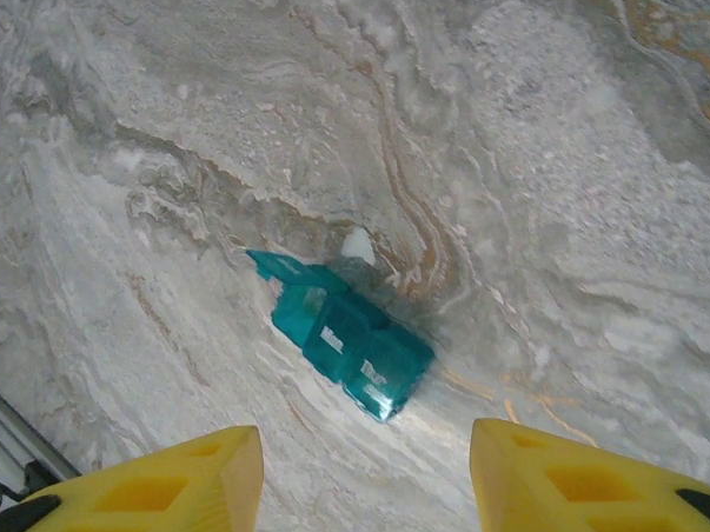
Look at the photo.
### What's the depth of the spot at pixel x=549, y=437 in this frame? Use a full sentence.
The camera sees the spot at pixel x=549, y=437 at a depth of 3.2 inches.

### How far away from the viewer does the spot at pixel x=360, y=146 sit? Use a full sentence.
In this image, the depth of the spot at pixel x=360, y=146 is roughly 9.4 inches.

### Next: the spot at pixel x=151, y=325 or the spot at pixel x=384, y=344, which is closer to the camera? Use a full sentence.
Comparing the spot at pixel x=151, y=325 and the spot at pixel x=384, y=344, the smaller distance from the camera belongs to the spot at pixel x=384, y=344.

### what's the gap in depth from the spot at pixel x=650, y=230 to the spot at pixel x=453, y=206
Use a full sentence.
How much farther the spot at pixel x=453, y=206 is than the spot at pixel x=650, y=230 from the camera: 1.7 inches.

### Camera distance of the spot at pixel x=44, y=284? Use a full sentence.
From the lens, the spot at pixel x=44, y=284 is about 18.3 inches away.

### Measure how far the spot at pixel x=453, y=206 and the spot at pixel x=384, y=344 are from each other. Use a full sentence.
The spot at pixel x=453, y=206 and the spot at pixel x=384, y=344 sit about 2.8 inches from each other.

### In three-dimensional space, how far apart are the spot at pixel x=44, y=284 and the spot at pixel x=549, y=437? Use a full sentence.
The distance separating the spot at pixel x=44, y=284 and the spot at pixel x=549, y=437 is roughly 20.5 inches.

